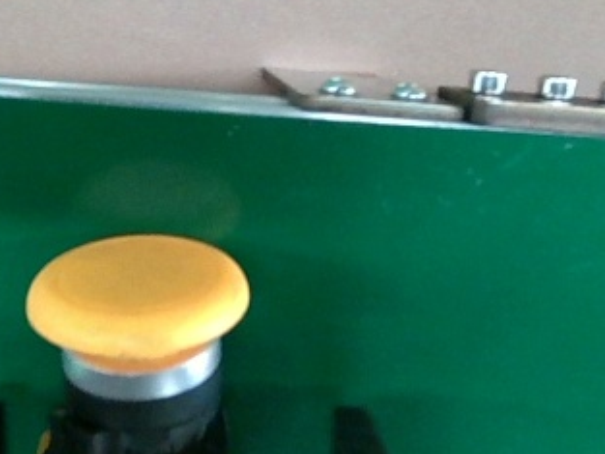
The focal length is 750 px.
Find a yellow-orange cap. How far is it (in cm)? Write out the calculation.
Pixel: (134, 304)
Edges: (28, 304), (248, 304)
Size in the image = 248 − 28 = 220 px
True size ≈ 3.8 cm
Distance = focal length × true size ÷ size in the image = 750 × 3.8 ÷ 220 = 13.0 cm
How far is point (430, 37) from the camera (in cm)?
21.2
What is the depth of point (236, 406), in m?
0.159
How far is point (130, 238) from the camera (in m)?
0.149
